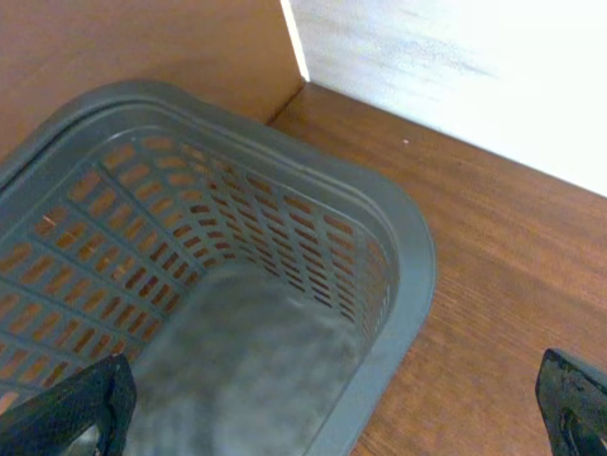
Which is further into the scene, the spot at pixel (72, 185) or the spot at pixel (376, 65)?
spot at pixel (376, 65)
Which is further into the scene, the spot at pixel (601, 365) or the spot at pixel (0, 194)?
spot at pixel (601, 365)
Which is further into the scene, the spot at pixel (42, 297) or the spot at pixel (407, 270)?
spot at pixel (42, 297)
What's the depth of the spot at pixel (138, 302) in this frame in cm? Round it. Leave out the unit.
47
